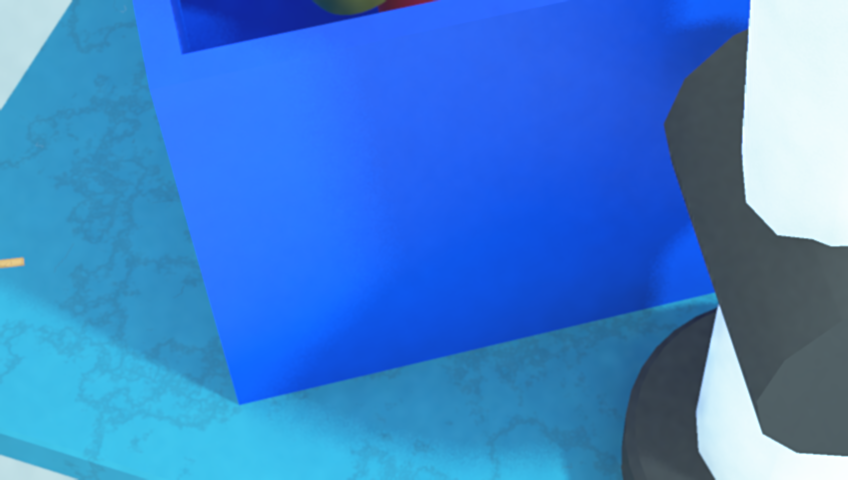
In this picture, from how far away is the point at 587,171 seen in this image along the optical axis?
63.2cm

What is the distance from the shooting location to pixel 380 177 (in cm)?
60.1

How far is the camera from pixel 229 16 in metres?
0.849

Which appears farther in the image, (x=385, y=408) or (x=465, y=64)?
(x=385, y=408)

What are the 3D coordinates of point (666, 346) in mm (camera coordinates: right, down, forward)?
(106, 47, 678)

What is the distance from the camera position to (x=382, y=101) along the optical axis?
1.857 feet

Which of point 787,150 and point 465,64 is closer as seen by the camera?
point 787,150

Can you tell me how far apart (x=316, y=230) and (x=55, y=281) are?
0.638 ft

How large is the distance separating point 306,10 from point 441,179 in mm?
268

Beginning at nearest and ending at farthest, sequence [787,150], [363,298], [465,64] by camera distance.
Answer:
[787,150]
[465,64]
[363,298]

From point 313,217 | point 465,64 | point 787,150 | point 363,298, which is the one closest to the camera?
point 787,150

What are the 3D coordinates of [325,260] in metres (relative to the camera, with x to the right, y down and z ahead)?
(-0.041, 0.008, 0.636)

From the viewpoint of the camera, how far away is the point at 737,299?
0.506 metres

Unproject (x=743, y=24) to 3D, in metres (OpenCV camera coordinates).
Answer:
(0.120, -0.081, 0.582)

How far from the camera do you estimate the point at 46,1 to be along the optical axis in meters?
1.284

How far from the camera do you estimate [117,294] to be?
2.456 ft

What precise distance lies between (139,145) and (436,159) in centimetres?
25.3

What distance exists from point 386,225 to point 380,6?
20.6cm

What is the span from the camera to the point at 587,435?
69.4 centimetres

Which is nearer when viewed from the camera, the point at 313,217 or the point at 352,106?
the point at 352,106

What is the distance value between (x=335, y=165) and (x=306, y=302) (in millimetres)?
89

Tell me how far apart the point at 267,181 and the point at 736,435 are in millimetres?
206

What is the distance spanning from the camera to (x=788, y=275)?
0.482 meters
